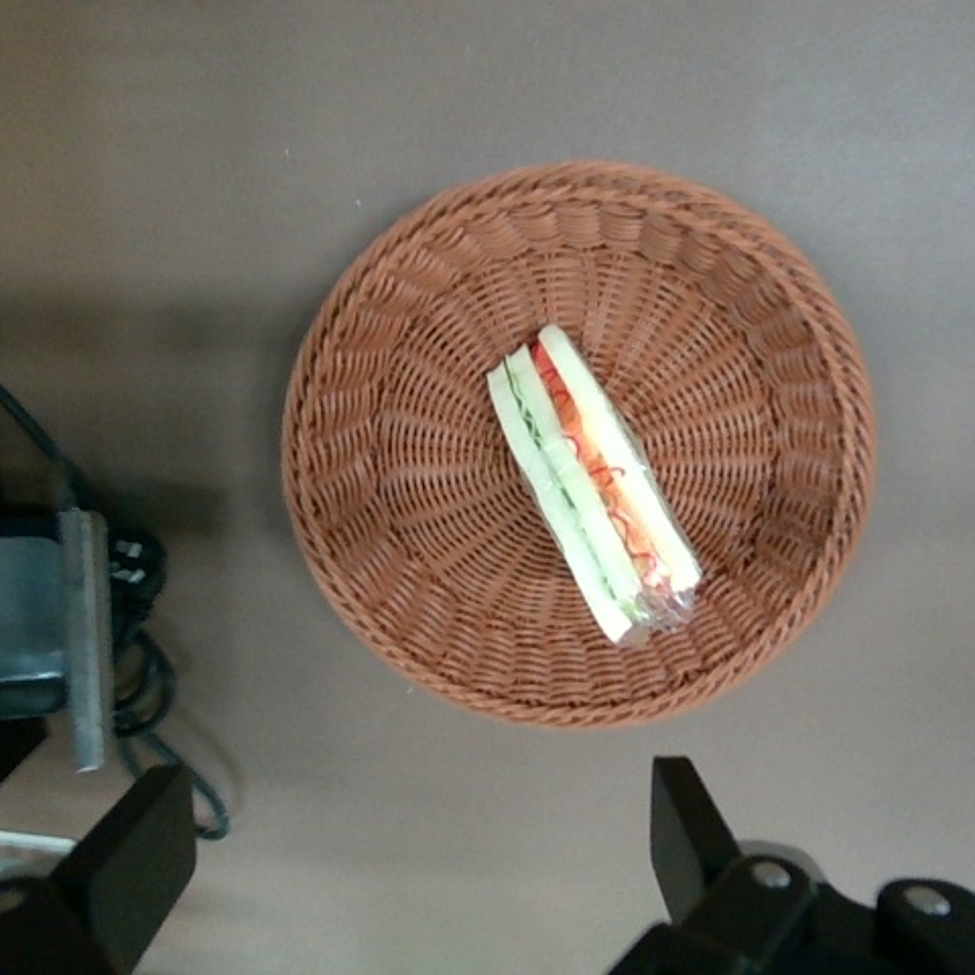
What would you say the width of the basket is in cm? Digits only.
28.6
What's the depth of the basket in this frame in cm? Digits only.
40.3
